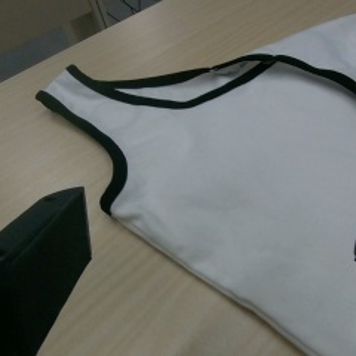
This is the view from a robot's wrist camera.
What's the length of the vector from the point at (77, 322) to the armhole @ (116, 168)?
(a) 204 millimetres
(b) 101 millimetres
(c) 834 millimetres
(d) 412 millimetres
b
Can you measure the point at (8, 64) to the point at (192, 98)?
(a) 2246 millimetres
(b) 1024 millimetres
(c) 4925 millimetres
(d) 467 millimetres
a
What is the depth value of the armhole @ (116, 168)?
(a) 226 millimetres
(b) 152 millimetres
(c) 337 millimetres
a
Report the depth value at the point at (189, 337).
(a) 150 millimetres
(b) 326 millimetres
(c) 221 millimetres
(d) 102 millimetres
a
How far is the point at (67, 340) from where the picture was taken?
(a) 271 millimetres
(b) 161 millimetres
b
